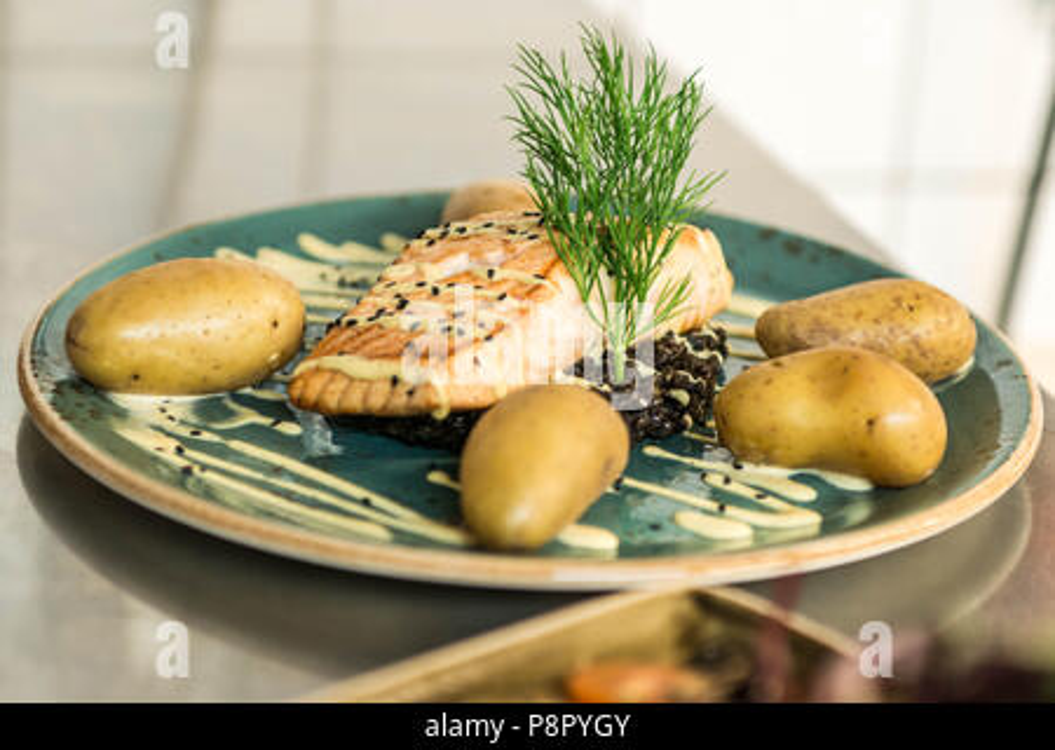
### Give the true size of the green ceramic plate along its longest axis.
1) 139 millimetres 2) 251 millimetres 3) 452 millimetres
2

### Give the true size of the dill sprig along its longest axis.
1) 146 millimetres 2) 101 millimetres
2

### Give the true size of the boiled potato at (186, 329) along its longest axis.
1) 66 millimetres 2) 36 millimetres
1

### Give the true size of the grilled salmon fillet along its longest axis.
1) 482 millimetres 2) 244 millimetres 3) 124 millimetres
3

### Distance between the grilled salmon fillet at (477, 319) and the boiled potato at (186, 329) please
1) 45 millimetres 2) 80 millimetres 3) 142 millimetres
2

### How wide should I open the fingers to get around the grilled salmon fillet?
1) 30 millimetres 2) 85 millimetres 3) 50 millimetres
3

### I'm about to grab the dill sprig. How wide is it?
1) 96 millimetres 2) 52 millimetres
2

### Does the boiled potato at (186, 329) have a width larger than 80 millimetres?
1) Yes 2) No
2

